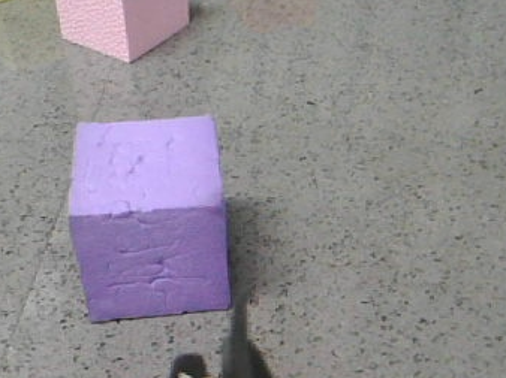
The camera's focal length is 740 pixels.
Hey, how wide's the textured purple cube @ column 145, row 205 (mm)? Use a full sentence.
For the textured purple cube @ column 145, row 205, the width is 57 mm.
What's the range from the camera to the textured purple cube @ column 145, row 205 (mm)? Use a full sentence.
The estimated depth of the textured purple cube @ column 145, row 205 from the camera is 270 mm.
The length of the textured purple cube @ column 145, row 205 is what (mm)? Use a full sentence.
Lengthwise, the textured purple cube @ column 145, row 205 comes in at around 80 mm.
